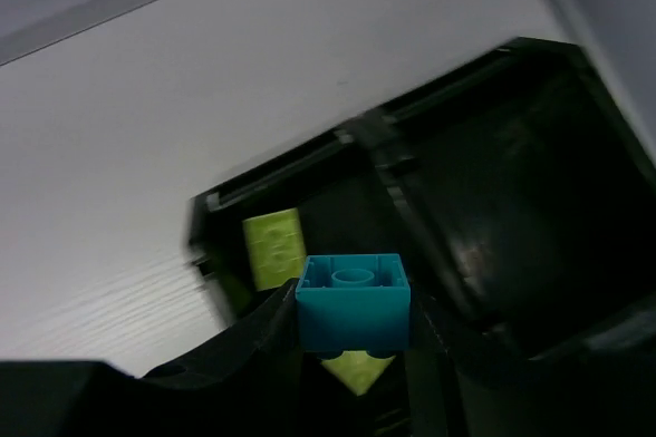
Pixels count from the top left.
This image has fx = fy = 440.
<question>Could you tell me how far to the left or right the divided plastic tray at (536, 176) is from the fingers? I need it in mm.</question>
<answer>right: 126 mm</answer>
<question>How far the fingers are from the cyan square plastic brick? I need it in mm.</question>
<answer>25 mm</answer>
